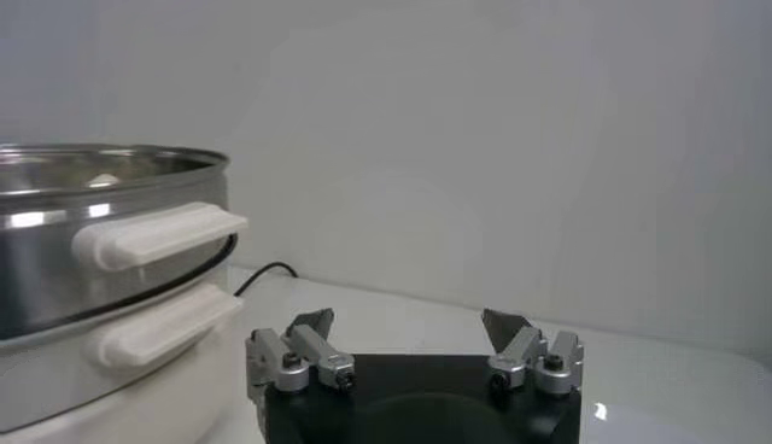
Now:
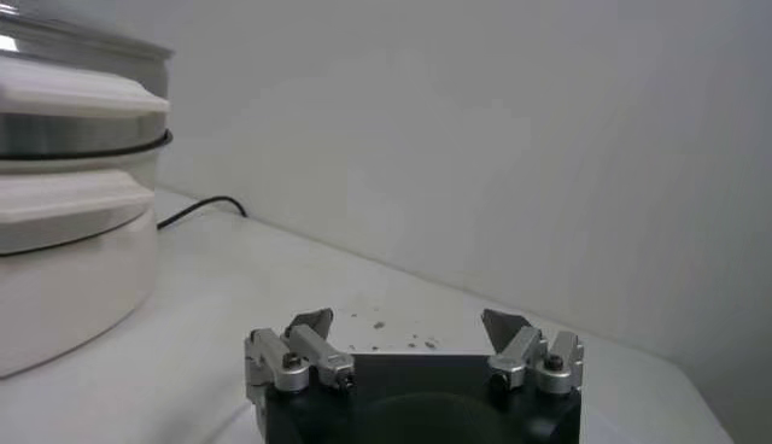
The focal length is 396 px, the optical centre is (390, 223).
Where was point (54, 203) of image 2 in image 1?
[171, 335]
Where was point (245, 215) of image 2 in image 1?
[296, 275]
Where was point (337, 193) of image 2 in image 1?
[381, 242]
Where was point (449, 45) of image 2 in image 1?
[466, 87]
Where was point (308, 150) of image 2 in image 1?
[346, 205]
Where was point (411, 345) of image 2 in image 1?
hidden
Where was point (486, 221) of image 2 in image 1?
[532, 246]
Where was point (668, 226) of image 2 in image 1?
[720, 224]
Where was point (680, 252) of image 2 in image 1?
[738, 248]
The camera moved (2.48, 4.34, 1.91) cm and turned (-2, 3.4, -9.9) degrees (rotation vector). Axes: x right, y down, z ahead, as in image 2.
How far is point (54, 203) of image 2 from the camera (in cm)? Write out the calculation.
In image 1: (171, 335)
Lens distortion: small
Corrected for the turn = (171, 335) rotated by (2, -3.4, 9.9) degrees = (126, 282)
Shift in y = 282 - 203 = 79 px
Pixels from centre = 282 - 223 = 59 px
Depth = (focal length * move down - pixels from centre * move ahead) / shift = (396 * 4.34 - 59 * 1.91) / 79 = (1718.64 - 112.69) / 79 = 1605.95 / 79 = 20.3 cm
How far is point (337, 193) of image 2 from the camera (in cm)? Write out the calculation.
In image 1: (381, 242)
Lens distortion: small
Corrected for the turn = (381, 242) rotated by (2, -3.4, 9.9) degrees = (356, 224)
Shift in y = 224 - 193 = 31 px
Pixels from centre = 224 - 223 = 1 px
Depth = (focal length * move down - pixels from centre * move ahead) / shift = (396 * 4.34 - 1 * 1.91) / 31 = (1718.64 - 1.91) / 31 = 1716.73 / 31 = 55.4 cm
